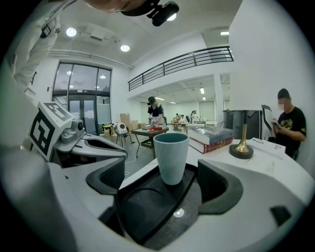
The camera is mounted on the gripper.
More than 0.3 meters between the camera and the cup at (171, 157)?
no

